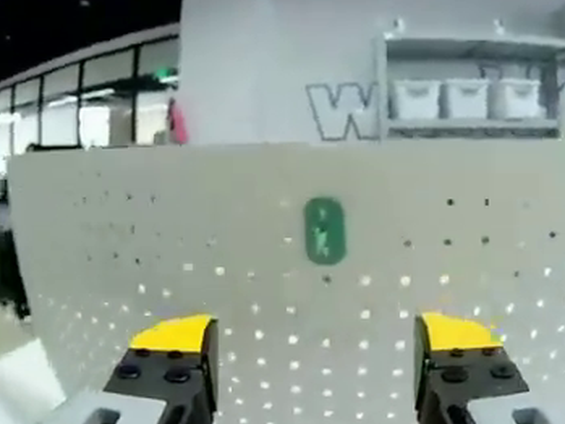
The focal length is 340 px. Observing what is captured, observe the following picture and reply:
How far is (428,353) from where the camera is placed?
0.267 feet

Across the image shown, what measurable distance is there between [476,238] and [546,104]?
2.892m

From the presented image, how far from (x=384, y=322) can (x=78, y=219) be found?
0.889 ft

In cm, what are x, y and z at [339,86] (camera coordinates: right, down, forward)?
(45.2, -100.8, 261.2)

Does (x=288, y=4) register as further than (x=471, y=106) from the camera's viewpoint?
Yes

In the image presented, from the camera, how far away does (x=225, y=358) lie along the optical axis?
26.3cm

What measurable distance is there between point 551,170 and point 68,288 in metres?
0.432

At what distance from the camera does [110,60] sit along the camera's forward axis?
3.728 m

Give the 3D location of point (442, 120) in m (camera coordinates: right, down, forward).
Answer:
(0.974, -0.538, 1.873)

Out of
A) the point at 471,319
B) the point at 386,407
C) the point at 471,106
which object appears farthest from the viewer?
the point at 471,106

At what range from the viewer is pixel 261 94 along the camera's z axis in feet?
8.861

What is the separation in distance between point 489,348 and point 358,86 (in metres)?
2.753

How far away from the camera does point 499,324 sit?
19.9cm

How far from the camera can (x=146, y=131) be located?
3690mm

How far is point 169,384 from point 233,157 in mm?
170

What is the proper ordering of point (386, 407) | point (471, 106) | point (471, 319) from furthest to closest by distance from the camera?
point (471, 106)
point (386, 407)
point (471, 319)

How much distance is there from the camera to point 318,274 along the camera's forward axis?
225mm

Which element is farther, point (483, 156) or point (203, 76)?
point (203, 76)

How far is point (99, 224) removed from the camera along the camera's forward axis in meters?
0.271

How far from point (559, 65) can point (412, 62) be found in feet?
4.444

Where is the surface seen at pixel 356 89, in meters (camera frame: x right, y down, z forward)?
(0.592, -0.973, 2.578)

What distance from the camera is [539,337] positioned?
0.193 meters

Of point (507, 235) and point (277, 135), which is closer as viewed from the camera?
point (507, 235)
